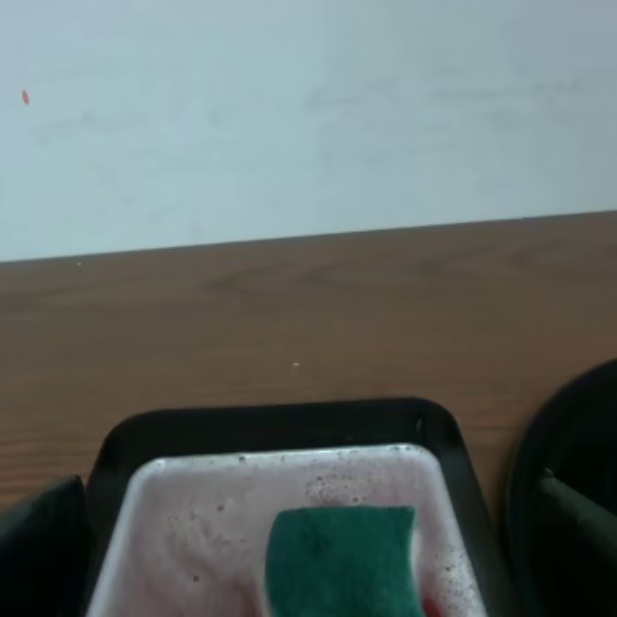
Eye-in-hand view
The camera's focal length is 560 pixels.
Measured from the fingertips, the green sponge is 154 millimeters away.
